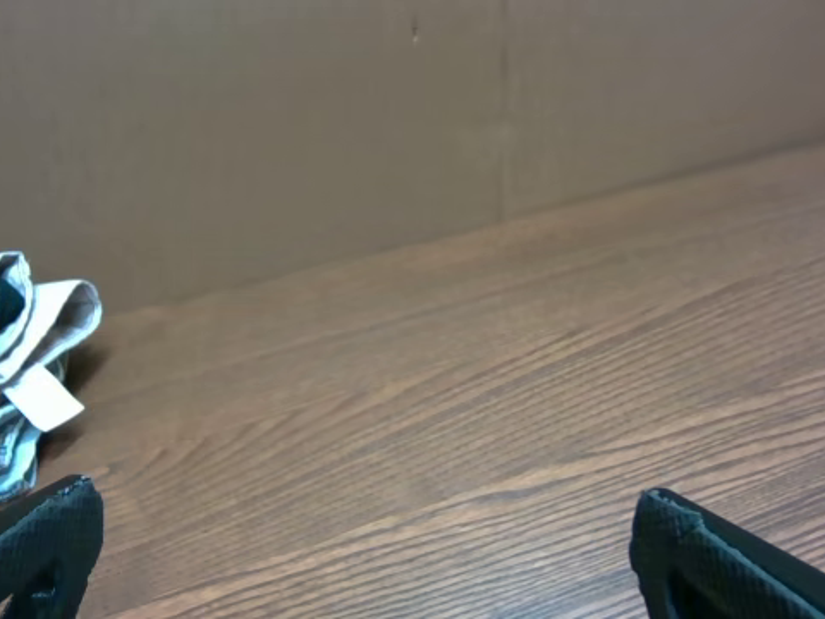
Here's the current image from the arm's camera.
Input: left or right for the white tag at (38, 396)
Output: Left
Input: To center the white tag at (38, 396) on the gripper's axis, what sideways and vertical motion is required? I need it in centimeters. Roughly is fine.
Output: Left: 24 centimeters / down: 16 centimeters
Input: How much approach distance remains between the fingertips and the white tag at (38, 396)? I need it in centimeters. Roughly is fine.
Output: Around 26 centimeters
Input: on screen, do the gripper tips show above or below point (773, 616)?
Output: Above
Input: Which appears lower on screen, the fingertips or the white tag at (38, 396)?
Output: The fingertips
